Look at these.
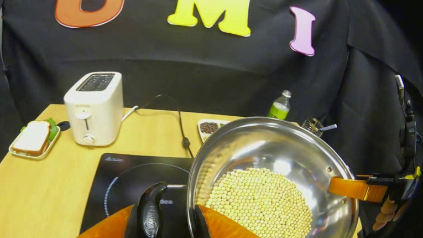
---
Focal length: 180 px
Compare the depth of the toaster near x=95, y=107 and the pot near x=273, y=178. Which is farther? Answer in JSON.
{"answer": "toaster"}

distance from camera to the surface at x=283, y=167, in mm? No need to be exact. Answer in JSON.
{"answer_mm": 257}

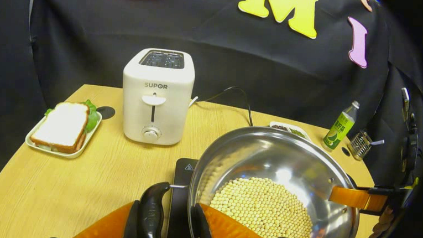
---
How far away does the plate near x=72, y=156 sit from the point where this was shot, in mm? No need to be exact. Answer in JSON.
{"answer_mm": 218}

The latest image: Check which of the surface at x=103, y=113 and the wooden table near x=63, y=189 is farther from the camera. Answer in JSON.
{"answer": "surface at x=103, y=113"}

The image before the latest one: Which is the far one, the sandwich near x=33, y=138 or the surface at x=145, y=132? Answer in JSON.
{"answer": "surface at x=145, y=132"}

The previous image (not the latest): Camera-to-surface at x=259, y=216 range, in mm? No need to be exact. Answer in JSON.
{"answer_mm": 183}

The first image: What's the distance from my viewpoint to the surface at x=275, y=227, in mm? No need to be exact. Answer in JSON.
{"answer_mm": 173}

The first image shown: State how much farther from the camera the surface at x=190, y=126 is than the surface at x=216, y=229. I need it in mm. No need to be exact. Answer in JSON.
{"answer_mm": 491}

